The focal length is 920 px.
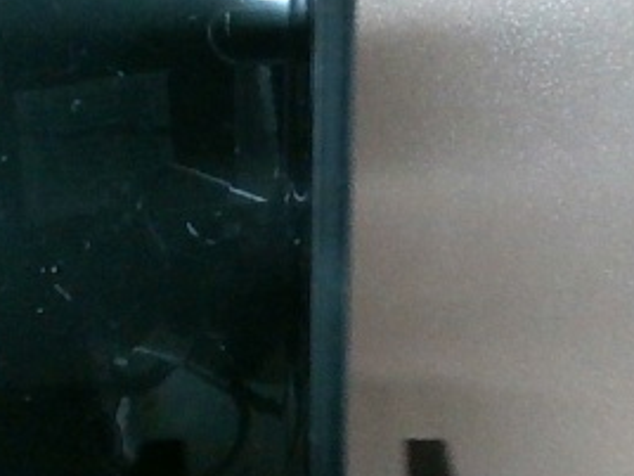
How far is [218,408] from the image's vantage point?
19.6 cm

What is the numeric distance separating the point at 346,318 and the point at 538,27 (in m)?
0.111

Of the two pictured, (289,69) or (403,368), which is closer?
(289,69)

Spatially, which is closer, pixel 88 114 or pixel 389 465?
pixel 88 114

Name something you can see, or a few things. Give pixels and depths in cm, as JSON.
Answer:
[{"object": "box", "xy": [330, 129], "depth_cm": 8.6}]

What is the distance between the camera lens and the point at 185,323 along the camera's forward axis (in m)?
0.192

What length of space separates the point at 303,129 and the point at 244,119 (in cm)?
1.2

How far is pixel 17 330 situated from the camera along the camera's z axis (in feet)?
0.639

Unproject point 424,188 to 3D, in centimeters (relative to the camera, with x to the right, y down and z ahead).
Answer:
(2.2, -1.1, 19.0)

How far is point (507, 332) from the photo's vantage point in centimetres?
19.5

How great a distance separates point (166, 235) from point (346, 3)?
4.39 inches

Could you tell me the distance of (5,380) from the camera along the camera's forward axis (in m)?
0.198

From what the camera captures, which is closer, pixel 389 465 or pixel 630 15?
pixel 630 15

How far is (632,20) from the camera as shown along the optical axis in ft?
0.589

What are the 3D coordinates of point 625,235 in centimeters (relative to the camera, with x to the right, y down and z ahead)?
(6.4, -0.1, 18.9)

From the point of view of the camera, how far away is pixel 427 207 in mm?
191

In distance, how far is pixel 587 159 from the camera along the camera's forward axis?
18.6 cm
